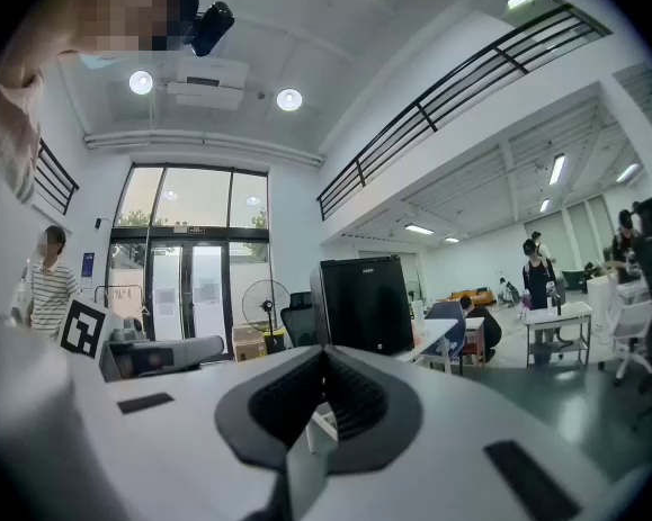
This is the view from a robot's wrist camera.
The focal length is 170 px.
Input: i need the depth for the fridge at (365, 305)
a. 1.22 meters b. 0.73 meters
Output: b.
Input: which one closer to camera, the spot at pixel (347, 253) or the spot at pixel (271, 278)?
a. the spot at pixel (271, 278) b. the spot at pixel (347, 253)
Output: a.
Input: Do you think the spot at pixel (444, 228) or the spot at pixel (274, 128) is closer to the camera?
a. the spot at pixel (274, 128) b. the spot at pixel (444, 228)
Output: a.
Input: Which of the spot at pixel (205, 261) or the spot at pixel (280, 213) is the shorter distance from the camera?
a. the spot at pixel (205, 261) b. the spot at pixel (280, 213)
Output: a.
